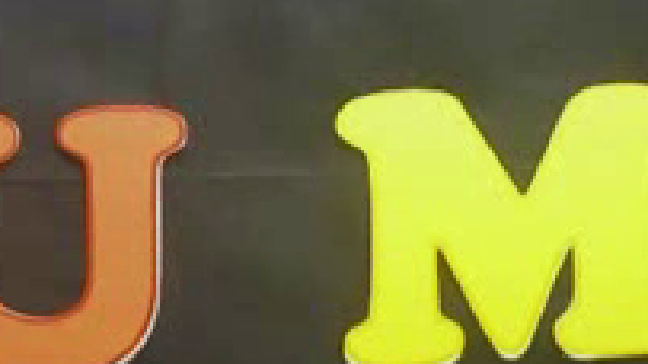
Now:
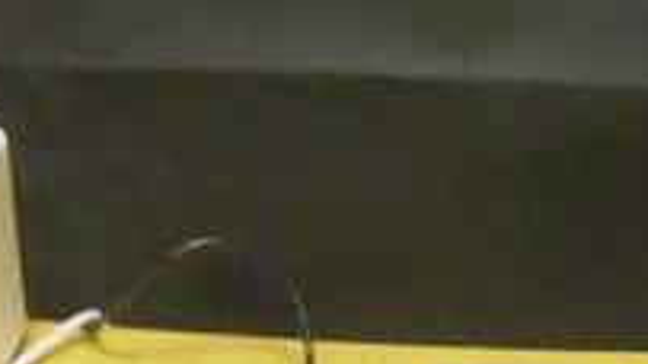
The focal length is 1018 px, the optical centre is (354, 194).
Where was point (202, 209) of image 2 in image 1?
out of view
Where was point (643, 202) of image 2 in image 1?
out of view
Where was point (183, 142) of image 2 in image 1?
out of view
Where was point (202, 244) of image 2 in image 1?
out of view
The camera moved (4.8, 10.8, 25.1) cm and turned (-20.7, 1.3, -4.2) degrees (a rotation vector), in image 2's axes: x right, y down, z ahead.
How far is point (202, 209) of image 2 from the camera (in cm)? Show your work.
In image 1: out of view, so can't triangulate
Depth by eye ≈ 78.3 cm
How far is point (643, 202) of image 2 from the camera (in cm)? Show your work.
In image 1: out of view, so can't triangulate
Depth by eye ≈ 77.9 cm
